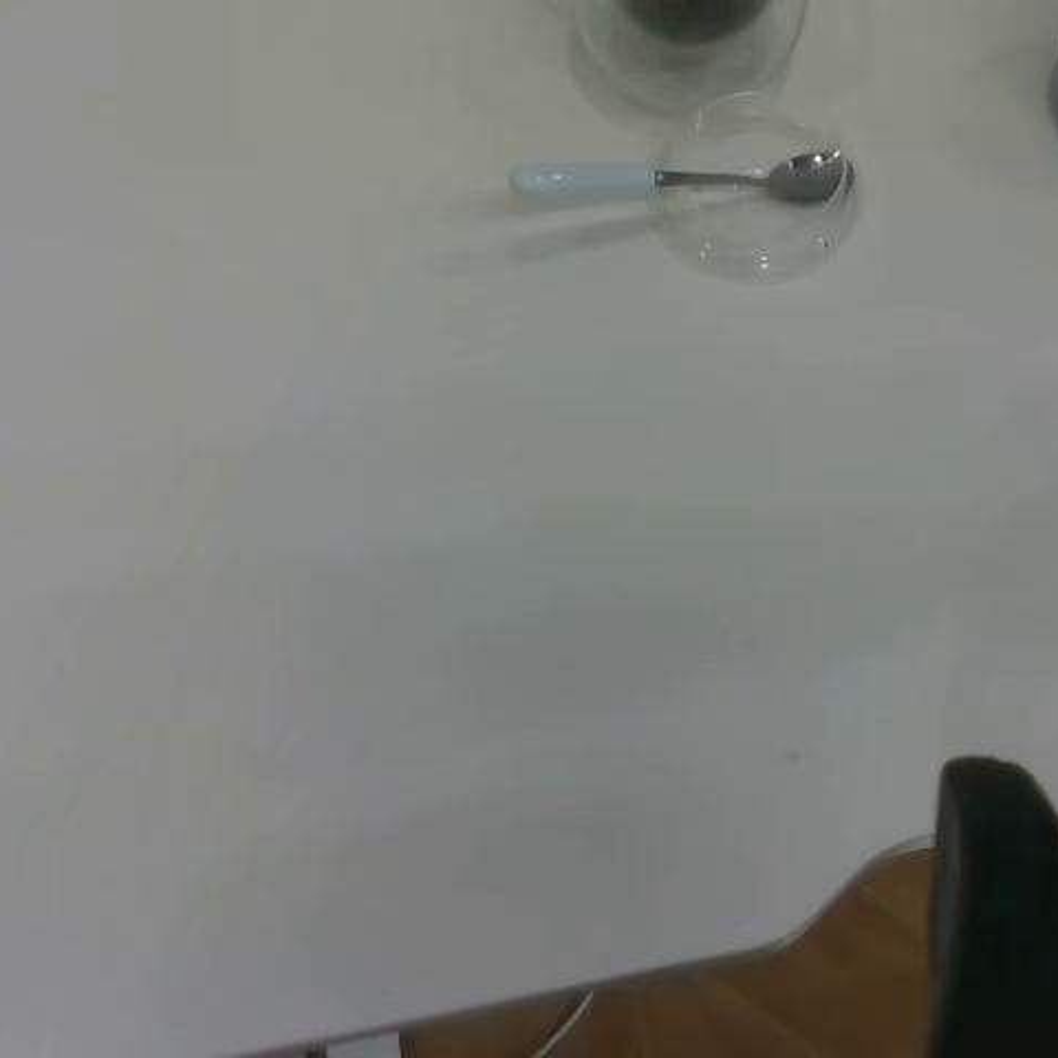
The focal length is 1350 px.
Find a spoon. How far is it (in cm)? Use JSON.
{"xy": [801, 181], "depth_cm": 58.7}
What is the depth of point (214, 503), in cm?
52.4
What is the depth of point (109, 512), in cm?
52.2
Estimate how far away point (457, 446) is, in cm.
53.7
